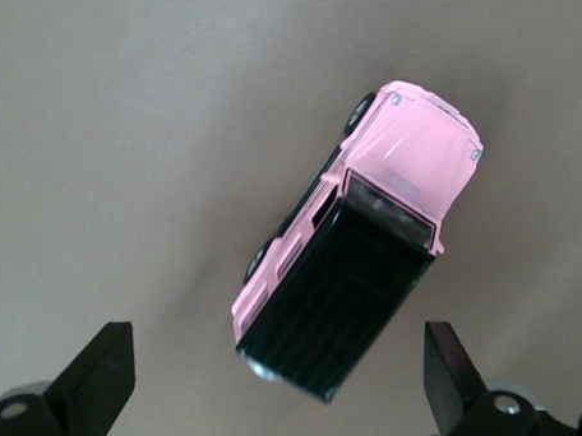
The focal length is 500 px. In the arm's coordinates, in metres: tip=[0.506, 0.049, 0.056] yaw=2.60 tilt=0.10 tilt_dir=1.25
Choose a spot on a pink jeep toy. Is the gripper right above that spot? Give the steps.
Pink jeep toy: pixel (354, 247)
Spot straight below the gripper: (281, 318)
Offset right in the picture ≈ 0.026 m
Offset up in the picture ≈ 0.025 m
Picture right, in the arm's axes = (cos(yaw), sin(yaw)) = (cos(2.60), sin(2.60)) = (-0.857, 0.516)
Picture up, in the arm's axes = (-sin(yaw), cos(yaw)) = (-0.516, -0.857)
Move = offset right * picture right + offset up * picture up = 0.026 * (-0.857, 0.516) + 0.025 * (-0.516, -0.857) = (-0.035, -0.008) m
Target = tip + move = (0.506, 0.049) + (-0.035, -0.008) = (0.471, 0.041) m
Length of the move = sqrt((-0.035)^2 + (-0.008)^2) = 0.036 m
Lined up (within 0.02 m)? 0.036 >= 0.02, so no
